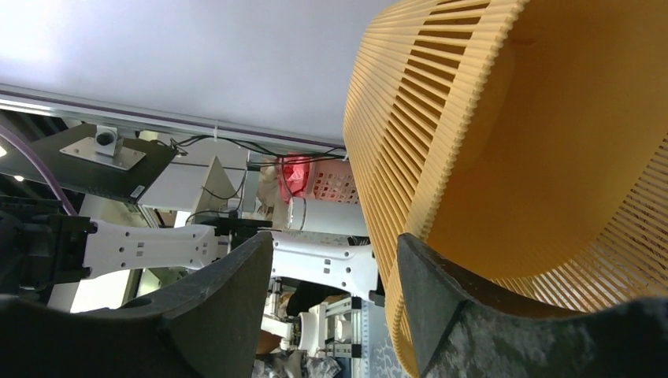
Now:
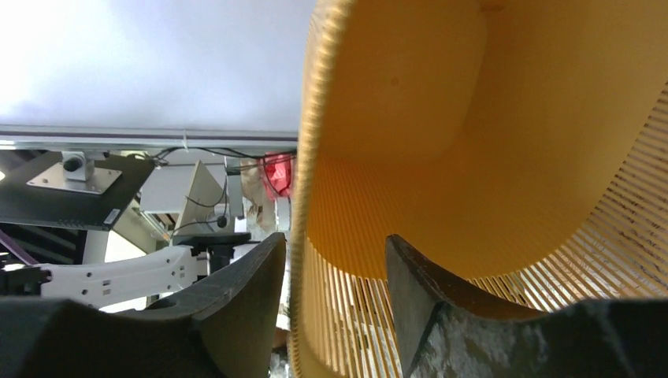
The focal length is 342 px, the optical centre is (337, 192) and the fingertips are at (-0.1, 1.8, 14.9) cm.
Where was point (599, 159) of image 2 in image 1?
[608, 185]
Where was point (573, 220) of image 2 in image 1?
[585, 236]
